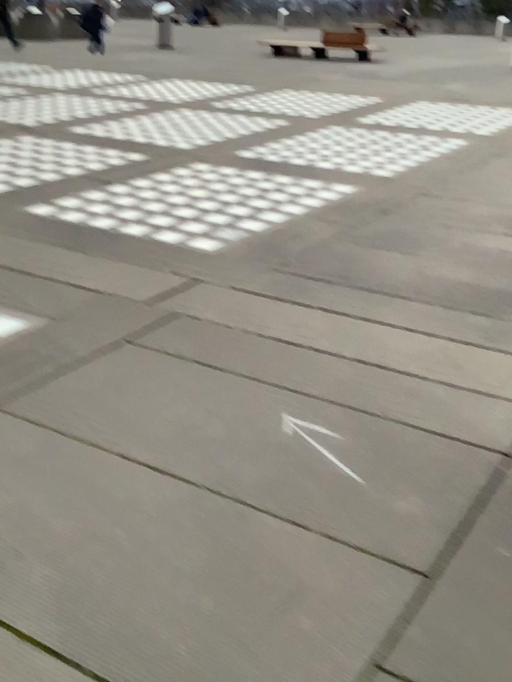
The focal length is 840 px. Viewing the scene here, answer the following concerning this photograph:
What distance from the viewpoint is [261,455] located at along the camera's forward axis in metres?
2.79

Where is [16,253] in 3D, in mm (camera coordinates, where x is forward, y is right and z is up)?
(4351, -1247, 454)

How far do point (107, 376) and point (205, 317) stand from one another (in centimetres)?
69

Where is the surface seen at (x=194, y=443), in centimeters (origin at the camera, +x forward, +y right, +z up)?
(284, -21, -34)

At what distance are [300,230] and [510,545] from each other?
2865mm

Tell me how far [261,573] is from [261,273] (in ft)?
7.57

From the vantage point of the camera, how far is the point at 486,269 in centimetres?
448

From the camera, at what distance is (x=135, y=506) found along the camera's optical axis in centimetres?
249

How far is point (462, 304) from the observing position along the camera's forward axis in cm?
407

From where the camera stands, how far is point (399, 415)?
10.1ft

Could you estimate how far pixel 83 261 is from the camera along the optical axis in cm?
432

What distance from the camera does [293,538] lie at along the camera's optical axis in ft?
7.80

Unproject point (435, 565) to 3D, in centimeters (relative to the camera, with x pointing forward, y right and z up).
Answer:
(227, 47, -59)

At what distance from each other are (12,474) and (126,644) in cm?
85

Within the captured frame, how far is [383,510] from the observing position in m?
2.50

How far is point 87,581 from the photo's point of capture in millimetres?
2184

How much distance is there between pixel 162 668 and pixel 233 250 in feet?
9.75
